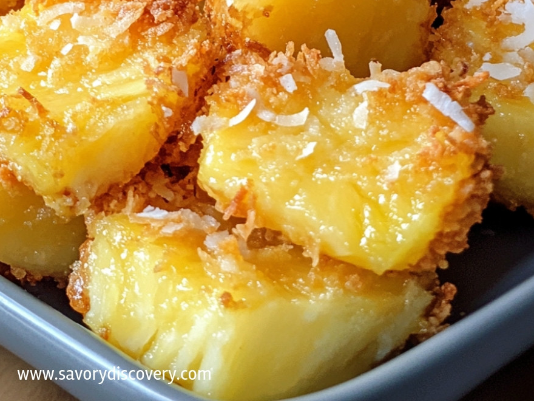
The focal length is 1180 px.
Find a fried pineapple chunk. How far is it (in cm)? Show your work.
Pixel: (346, 158)
Opposite edges: (195, 119), (486, 192)
Size in pixels = √((486 − 195)² + (192 − 119)²) = 300 px
Actual size ≈ 3.9 cm
Depth = focal length × actual size / size in pixels = 1180 × 3.9 / 300 = 15.3 cm
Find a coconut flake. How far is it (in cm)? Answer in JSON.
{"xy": [447, 106], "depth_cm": 15.3}
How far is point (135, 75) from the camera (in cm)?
16.2
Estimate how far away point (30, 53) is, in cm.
16.5
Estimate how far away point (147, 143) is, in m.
0.159
